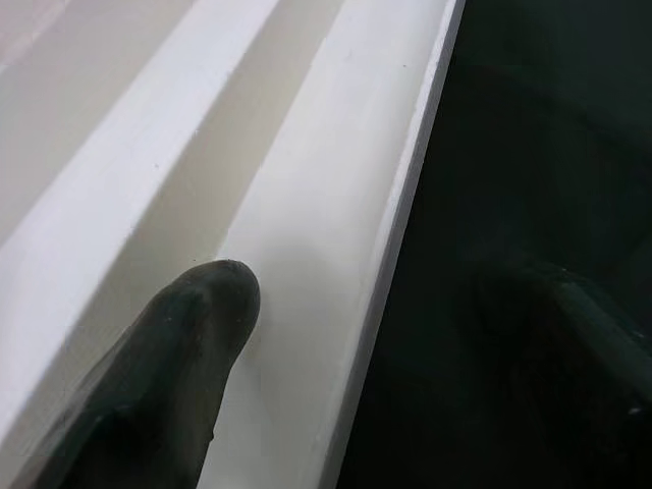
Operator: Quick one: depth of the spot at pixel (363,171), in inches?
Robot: Approximately 5.3 in
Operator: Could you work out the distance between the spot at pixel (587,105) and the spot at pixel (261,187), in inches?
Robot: Approximately 4.5 in
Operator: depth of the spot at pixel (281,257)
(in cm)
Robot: Approximately 12.0 cm
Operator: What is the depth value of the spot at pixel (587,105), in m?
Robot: Approximately 0.144 m
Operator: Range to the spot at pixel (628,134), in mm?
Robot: Approximately 136 mm
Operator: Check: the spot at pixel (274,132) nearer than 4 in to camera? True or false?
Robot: False
